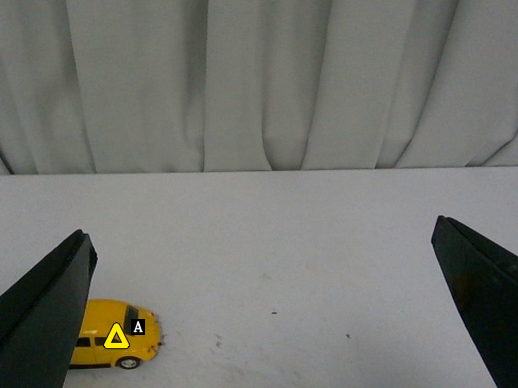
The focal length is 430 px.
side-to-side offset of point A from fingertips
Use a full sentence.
The arm's lateral step to align the jaws with point A is 80 mm to the left.
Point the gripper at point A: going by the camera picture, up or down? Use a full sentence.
Seen from the hand camera, aiming at point A calls for a shift down.
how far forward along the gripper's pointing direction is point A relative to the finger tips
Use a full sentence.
Moving straight along its axis, the tool tip reaches the level of point A after 128 mm.
